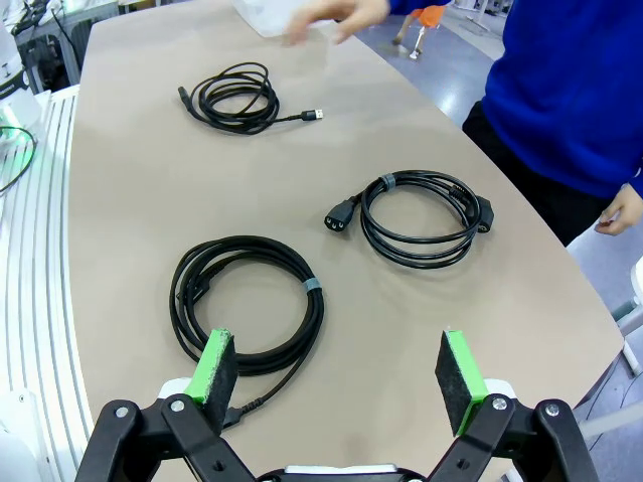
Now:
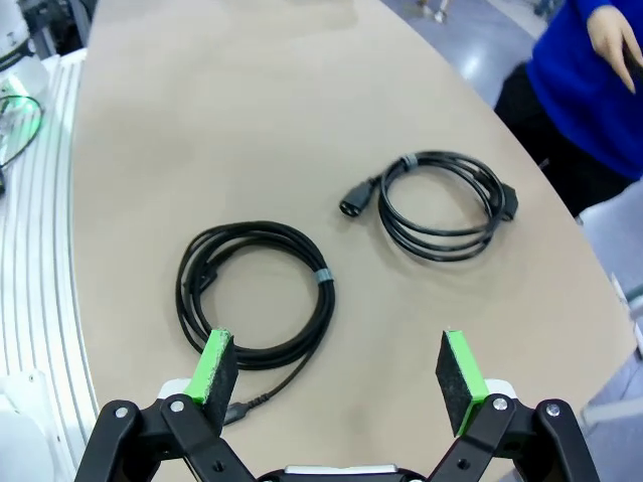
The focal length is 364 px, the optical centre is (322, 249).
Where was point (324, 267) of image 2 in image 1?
[312, 276]
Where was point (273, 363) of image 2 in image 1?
[266, 368]
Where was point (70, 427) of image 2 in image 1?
[60, 450]
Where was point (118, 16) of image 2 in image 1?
[109, 52]
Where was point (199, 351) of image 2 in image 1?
[194, 358]
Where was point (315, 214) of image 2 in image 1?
[301, 231]
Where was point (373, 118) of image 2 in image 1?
[353, 144]
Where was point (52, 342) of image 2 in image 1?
[44, 364]
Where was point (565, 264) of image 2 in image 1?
[543, 268]
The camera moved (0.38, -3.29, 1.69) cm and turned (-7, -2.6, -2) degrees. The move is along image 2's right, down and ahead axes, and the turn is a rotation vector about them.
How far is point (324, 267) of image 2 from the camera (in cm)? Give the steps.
In image 1: (312, 276)
Lens distortion: small
Without the rotation = (312, 276) rotated by (7, 2.6, 2) degrees = (328, 231)
Disparity in y = 231 - 267 = -36 px
Pixels from centre = 231 - 249 = -18 px
Depth = (focal length · move down - pixels from centre · move ahead) / disparity = (364 · (-3.29) - (-18) · 1.69) / (-36) = (-1197.56 - (-30.42)) / (-36) = -1167.14 / (-36) = 32.4 cm
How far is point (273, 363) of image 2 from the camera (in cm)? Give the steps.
In image 1: (266, 368)
Lens distortion: small
Without the rotation = (266, 368) rotated by (7, 2.6, 2) degrees = (281, 318)
Disparity in y = 318 - 363 = -45 px
Pixels from centre = 318 - 249 = 69 px
Depth = (focal length · move down - pixels from centre · move ahead) / disparity = (364 · (-3.29) - 69 · 1.69) / (-45) = (-1197.56 - 116.61) / (-45) = -1314.17 / (-45) = 29.2 cm
